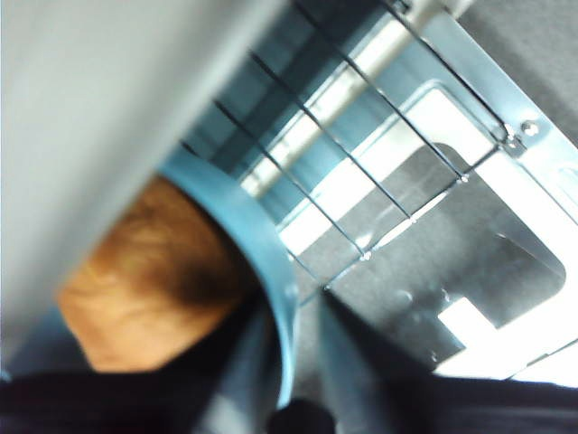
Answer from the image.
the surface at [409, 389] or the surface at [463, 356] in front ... the surface at [409, 389]
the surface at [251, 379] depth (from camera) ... 11.9 centimeters
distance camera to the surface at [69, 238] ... 12.0 centimeters
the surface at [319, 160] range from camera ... 22.2 centimeters
